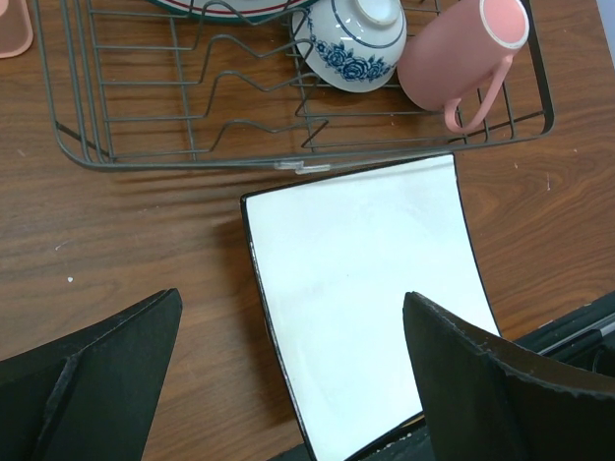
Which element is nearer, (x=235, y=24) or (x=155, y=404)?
(x=155, y=404)

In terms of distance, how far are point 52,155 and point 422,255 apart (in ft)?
1.040

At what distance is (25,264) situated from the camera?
28.5 cm

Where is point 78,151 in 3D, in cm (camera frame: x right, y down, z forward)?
(-18.4, -6.3, 30.8)

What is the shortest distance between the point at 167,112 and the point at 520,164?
17.04 inches

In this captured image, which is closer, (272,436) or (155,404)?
(155,404)

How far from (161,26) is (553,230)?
1.716 ft

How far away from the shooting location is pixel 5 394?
6.1 cm

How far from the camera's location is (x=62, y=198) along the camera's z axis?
300mm

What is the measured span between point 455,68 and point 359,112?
102mm

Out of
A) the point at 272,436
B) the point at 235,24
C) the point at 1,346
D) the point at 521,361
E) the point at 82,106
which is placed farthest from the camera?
the point at 235,24

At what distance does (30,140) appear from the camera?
0.973 ft

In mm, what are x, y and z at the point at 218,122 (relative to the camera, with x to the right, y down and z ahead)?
(-81, -100, 354)

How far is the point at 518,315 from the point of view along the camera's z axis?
1.528 feet

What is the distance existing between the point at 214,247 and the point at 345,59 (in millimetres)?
206

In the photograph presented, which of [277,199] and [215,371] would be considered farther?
[215,371]

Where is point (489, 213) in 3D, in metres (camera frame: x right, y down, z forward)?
(0.224, -0.021, 0.467)

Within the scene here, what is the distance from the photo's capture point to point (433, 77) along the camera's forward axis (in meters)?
0.377

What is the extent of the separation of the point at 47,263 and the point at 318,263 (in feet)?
0.677

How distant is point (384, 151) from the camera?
0.408 m

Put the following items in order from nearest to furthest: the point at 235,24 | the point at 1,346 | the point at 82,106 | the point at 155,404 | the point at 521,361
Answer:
the point at 521,361 → the point at 155,404 → the point at 1,346 → the point at 82,106 → the point at 235,24

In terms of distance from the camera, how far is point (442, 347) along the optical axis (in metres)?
0.104

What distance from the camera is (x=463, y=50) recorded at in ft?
1.119
